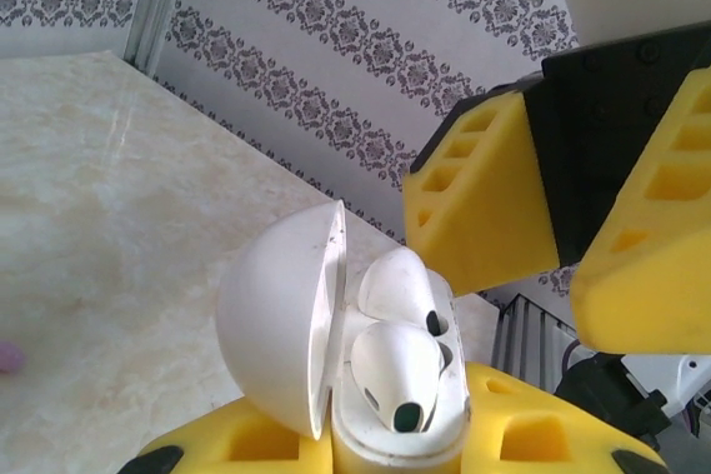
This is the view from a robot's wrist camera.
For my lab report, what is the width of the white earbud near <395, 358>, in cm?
1.3 centimeters
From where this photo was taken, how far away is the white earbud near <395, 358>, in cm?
6.7 centimeters
